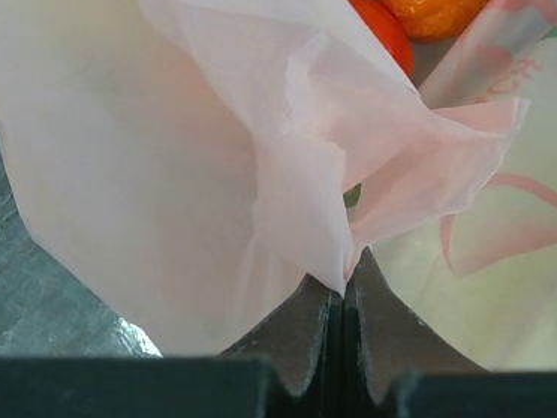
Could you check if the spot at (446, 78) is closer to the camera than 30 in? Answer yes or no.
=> Yes
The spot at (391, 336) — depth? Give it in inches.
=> 3.5 in
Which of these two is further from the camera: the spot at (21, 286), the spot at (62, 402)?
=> The spot at (21, 286)
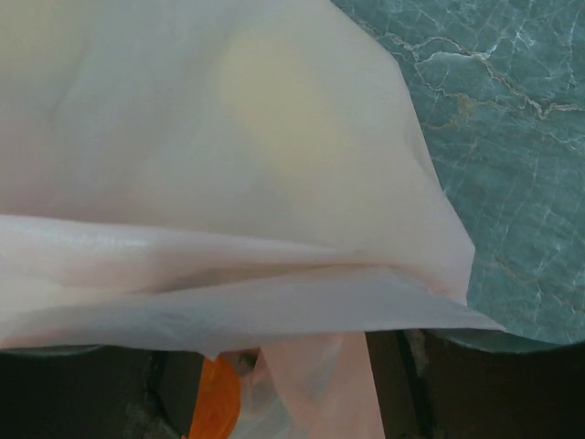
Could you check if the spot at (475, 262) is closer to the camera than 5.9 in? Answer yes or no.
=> No
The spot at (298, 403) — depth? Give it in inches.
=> 7.3 in
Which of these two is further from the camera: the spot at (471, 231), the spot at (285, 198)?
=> The spot at (471, 231)
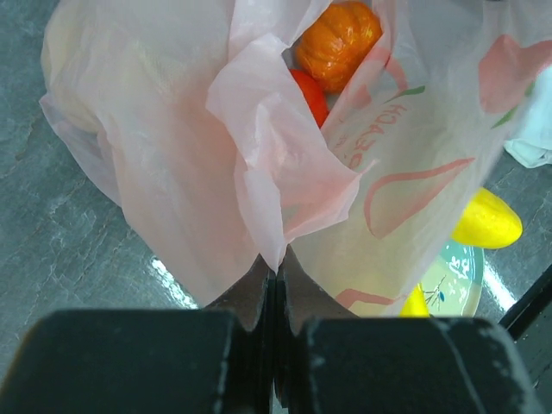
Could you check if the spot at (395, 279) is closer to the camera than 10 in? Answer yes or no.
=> Yes
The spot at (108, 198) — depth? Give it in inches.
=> 11.8 in
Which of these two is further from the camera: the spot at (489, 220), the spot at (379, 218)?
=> The spot at (489, 220)
